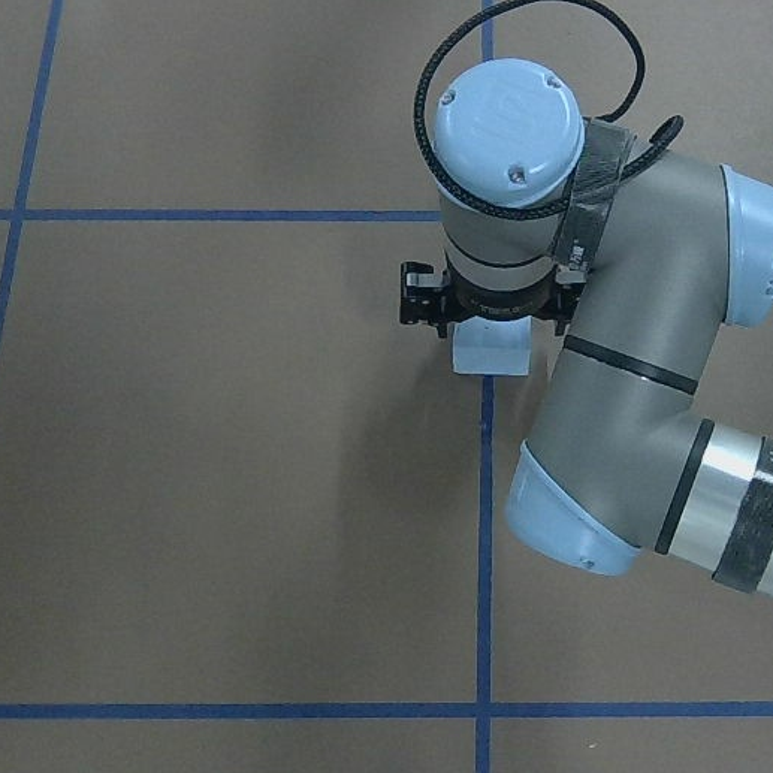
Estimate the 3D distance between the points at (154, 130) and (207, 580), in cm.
40.1
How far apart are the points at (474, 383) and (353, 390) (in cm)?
9.8
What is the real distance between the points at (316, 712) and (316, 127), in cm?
49.1
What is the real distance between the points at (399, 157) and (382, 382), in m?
0.21
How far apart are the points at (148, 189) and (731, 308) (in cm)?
57.2
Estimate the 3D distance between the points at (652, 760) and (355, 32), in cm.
67.2
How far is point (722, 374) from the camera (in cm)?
85.5
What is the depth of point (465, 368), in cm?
84.0
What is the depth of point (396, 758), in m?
0.74
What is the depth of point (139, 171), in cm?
90.9
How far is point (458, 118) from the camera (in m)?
0.52
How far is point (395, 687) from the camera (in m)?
0.76
